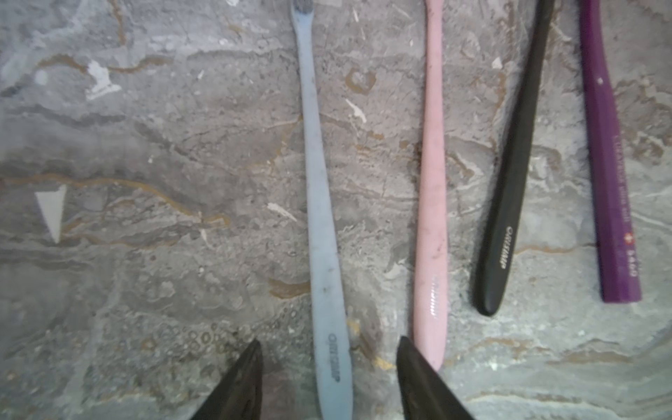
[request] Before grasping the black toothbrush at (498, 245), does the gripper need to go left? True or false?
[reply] False.
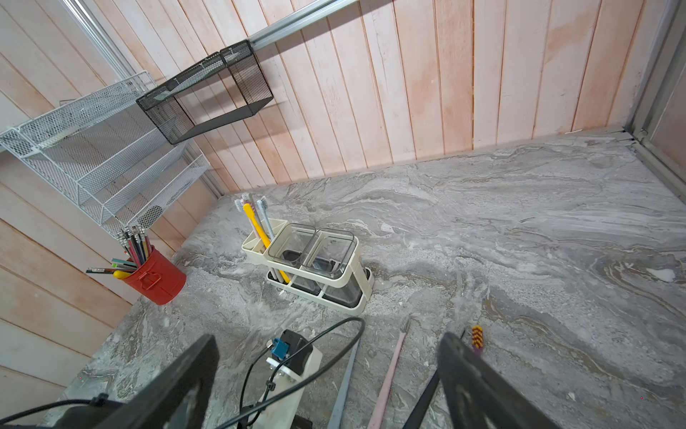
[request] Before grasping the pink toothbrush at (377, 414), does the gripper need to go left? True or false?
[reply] False.
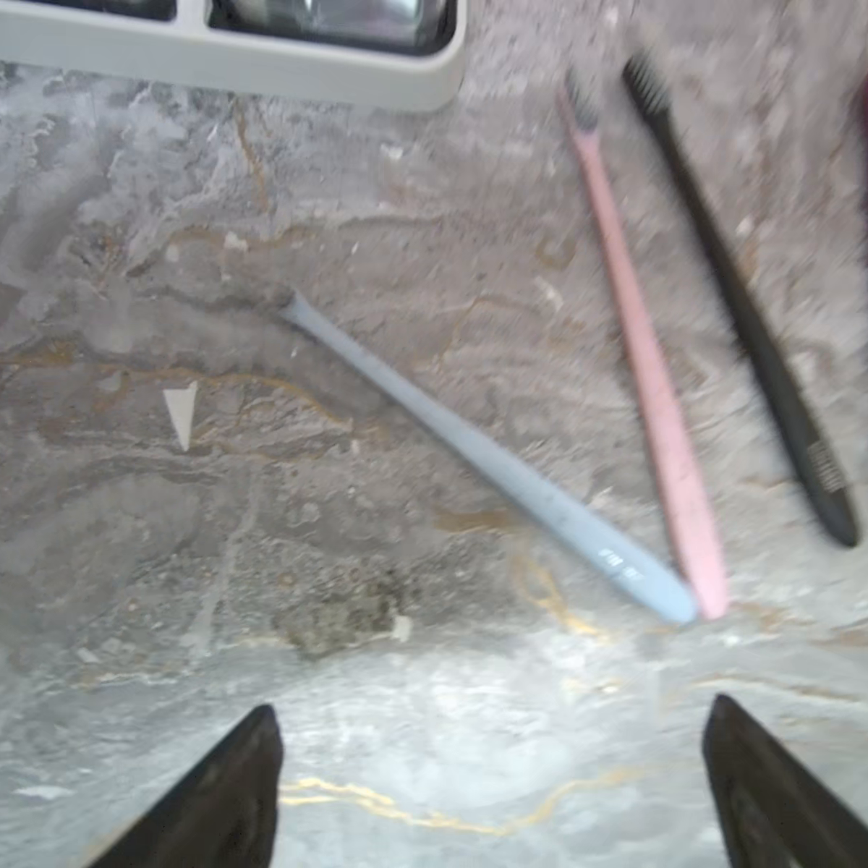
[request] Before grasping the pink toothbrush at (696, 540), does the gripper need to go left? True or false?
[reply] False.
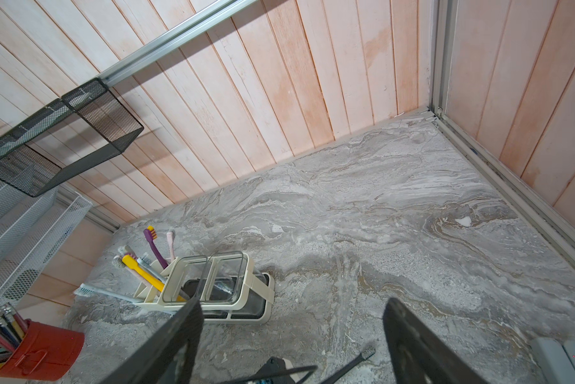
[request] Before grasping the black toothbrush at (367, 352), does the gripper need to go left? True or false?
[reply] False.
